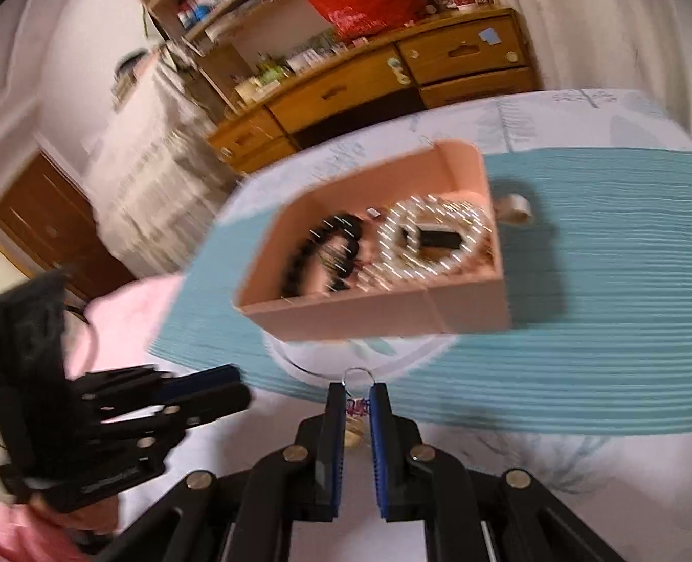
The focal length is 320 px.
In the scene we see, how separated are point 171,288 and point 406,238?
0.812 m

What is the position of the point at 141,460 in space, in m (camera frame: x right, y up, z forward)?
(-0.094, -0.077, 0.101)

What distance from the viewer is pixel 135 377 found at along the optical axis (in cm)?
16.2

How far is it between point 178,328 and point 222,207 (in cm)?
109.8

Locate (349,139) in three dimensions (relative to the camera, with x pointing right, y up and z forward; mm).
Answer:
(3, 206, 420)

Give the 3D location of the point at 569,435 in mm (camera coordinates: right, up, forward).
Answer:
(99, -66, 100)

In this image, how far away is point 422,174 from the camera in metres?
0.227

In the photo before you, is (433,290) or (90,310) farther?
(90,310)

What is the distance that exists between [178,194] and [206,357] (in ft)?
4.203

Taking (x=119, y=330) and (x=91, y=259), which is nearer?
(x=119, y=330)

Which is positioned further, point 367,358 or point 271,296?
point 271,296

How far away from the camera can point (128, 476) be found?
8.8 cm

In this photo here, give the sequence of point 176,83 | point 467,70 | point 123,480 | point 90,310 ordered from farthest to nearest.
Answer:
1. point 90,310
2. point 176,83
3. point 467,70
4. point 123,480

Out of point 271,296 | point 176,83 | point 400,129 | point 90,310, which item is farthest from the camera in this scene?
point 90,310

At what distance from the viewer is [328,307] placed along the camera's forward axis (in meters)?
0.170

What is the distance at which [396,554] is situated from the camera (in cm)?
10.3

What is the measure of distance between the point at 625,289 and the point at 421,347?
0.412 ft

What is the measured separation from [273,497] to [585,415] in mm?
132

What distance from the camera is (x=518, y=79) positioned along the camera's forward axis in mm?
639

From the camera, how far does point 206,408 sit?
5.79 inches

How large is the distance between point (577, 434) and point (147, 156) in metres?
1.710

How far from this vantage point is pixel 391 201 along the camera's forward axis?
9.94 inches

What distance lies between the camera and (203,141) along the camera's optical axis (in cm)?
121.5
